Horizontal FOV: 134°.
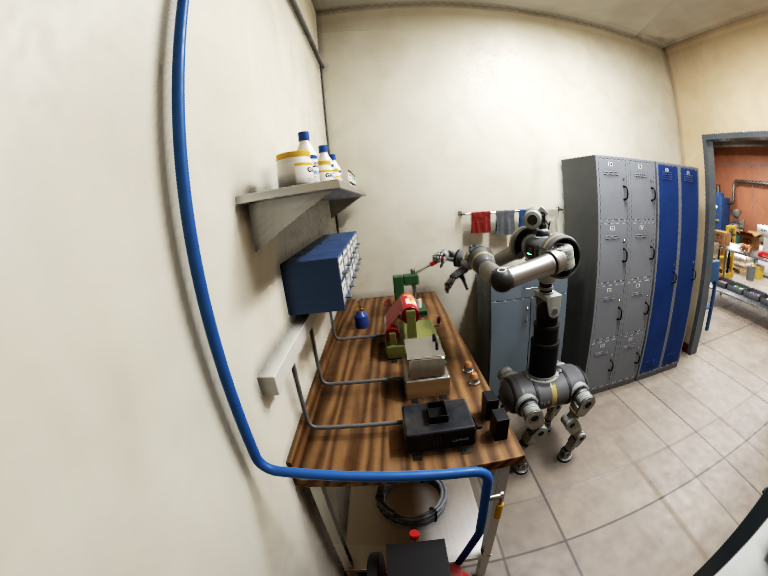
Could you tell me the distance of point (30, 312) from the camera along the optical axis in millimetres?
168

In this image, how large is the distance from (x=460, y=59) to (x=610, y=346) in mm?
2395

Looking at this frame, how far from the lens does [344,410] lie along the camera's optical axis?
108.9 centimetres

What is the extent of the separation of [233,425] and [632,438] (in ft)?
7.702

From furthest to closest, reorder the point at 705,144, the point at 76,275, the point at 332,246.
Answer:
1. the point at 705,144
2. the point at 332,246
3. the point at 76,275

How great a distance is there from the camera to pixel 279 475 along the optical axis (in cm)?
54.2

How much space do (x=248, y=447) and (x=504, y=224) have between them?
2116 millimetres

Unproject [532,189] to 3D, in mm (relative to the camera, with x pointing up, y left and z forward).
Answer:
(732, -1103, 2192)

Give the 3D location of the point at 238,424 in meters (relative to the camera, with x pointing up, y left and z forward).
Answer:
(-0.242, 0.258, 0.508)

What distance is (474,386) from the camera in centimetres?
114.2

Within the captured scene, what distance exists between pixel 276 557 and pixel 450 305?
2074 millimetres

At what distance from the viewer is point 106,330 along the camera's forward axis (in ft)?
0.893

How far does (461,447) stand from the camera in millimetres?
842

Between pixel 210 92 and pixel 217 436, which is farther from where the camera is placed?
pixel 210 92

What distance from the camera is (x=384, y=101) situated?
2020 millimetres

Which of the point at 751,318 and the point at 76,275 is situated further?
the point at 751,318

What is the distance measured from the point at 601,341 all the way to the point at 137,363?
8.458ft

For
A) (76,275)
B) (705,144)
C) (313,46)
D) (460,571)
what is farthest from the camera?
(705,144)

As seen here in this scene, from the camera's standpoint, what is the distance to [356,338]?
1.605 metres

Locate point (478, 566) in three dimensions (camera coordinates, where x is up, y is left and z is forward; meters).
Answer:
(-1.186, -0.402, 1.001)

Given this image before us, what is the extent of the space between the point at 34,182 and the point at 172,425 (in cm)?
35.0

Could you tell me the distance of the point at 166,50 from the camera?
1.148 ft

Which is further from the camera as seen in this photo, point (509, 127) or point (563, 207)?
point (563, 207)
